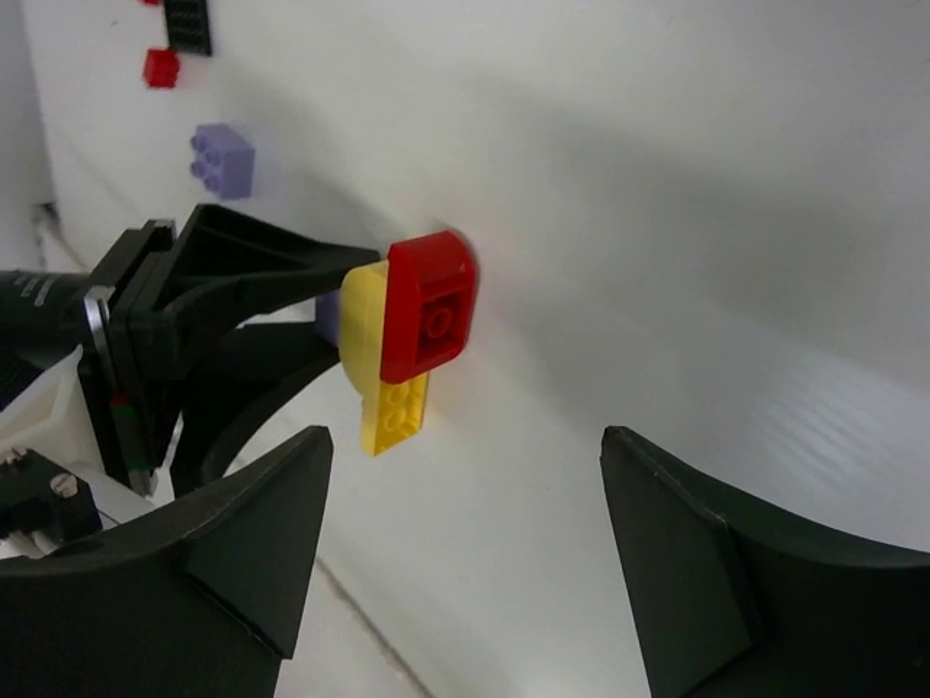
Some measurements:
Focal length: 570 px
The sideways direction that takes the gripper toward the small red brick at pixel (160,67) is left.
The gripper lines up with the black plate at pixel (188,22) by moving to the left.
